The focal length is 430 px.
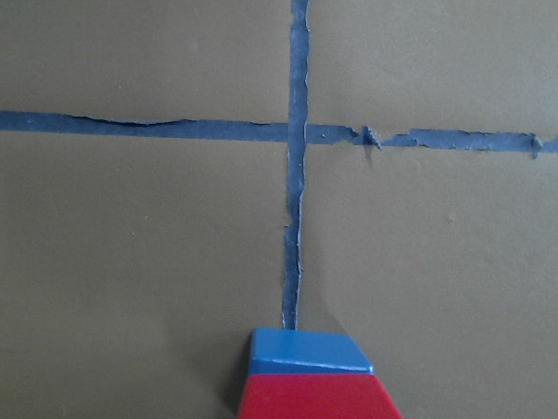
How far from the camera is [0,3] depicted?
22.1 centimetres

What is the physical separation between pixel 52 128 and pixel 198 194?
0.263ft

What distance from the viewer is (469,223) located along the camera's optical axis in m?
0.223

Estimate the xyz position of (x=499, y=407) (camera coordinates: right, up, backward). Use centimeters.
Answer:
(11.4, -10.2, -22.1)

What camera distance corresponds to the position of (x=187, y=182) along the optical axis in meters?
0.220

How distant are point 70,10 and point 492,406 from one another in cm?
29.7

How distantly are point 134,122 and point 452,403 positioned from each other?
0.710 feet

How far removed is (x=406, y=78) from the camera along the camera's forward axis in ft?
0.737

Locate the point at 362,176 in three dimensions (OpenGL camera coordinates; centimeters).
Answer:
(4.3, 1.7, -22.2)

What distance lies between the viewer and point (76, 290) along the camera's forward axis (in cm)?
21.7

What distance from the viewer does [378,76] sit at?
224mm

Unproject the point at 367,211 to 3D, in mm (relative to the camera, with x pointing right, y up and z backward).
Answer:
(46, -1, -222)

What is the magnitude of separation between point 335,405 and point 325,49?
169 millimetres

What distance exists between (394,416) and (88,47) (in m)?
0.217

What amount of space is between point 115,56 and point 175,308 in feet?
0.431

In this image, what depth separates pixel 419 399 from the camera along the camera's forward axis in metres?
0.220

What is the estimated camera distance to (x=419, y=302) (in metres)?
0.221

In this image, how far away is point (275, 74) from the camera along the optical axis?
0.223 metres
